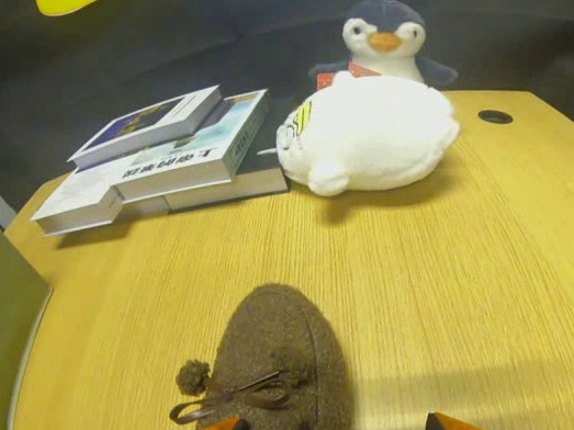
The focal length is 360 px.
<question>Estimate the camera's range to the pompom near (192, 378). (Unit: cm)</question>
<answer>25 cm</answer>
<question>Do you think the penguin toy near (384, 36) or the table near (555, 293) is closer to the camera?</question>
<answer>the table</answer>
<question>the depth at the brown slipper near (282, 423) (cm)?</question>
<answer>16 cm</answer>
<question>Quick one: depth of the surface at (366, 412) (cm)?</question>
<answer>20 cm</answer>
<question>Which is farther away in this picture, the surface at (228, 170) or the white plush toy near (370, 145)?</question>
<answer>the surface at (228, 170)</answer>
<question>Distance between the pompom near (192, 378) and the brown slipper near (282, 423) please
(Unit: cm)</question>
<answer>12 cm</answer>
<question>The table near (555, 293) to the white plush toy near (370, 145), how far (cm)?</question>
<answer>22 cm</answer>
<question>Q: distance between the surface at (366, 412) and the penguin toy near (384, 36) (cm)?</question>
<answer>45 cm</answer>
